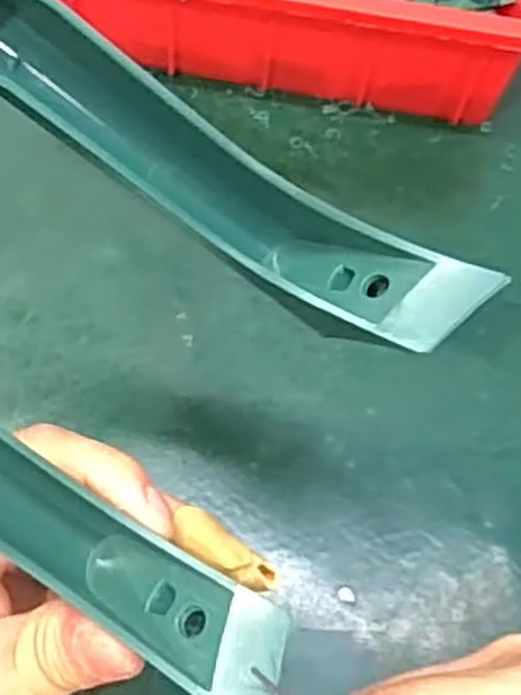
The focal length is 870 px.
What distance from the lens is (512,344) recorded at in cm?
38.5

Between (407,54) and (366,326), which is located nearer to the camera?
(366,326)

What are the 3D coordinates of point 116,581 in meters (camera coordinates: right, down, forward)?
(-0.038, 0.061, 0.226)

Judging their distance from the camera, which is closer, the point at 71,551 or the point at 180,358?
the point at 71,551

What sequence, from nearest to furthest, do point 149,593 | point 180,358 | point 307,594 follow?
point 149,593 < point 307,594 < point 180,358

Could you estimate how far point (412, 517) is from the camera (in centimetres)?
35.4

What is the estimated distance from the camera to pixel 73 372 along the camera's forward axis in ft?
1.193

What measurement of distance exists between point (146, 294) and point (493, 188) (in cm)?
17.0

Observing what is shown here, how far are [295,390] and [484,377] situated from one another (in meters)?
0.080

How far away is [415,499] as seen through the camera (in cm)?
35.7

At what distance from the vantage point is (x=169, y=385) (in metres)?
0.366

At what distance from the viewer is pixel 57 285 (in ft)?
1.253

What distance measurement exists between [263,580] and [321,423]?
0.480ft

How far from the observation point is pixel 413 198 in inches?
16.09

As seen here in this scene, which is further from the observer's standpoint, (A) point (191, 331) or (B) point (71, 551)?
(A) point (191, 331)

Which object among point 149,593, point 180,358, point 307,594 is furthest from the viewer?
point 180,358

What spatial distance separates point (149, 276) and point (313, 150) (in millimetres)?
102

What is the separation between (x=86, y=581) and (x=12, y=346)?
162 millimetres

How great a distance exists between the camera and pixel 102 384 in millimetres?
362

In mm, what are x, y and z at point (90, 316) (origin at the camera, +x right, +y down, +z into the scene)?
(-75, -14, 376)

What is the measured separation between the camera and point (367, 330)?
0.231m

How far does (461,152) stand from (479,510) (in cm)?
17.1

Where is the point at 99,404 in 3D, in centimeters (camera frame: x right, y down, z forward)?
(-6.7, 2.4, 35.8)
